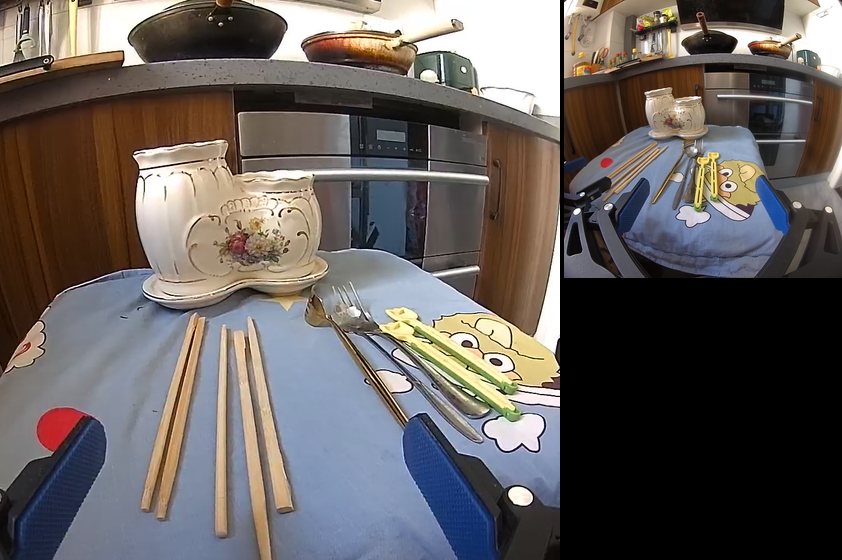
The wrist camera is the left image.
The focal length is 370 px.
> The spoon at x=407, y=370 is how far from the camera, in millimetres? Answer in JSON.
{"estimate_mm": 239}
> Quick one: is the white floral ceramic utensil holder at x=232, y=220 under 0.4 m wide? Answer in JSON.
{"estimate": true}
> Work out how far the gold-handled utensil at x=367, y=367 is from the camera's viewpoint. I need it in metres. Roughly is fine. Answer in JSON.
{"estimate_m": 0.24}
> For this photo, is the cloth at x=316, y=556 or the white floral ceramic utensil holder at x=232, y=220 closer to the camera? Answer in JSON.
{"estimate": "cloth"}
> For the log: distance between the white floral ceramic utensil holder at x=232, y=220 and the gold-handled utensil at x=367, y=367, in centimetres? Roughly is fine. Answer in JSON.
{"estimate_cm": 17}
